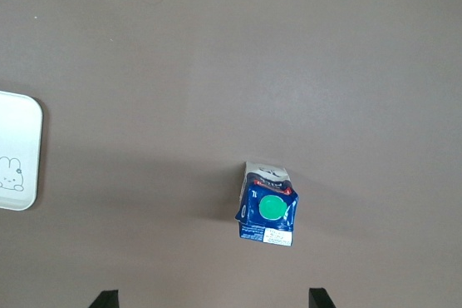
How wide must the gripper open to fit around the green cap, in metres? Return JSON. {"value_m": 0.035}
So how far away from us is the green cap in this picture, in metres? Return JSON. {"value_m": 0.417}
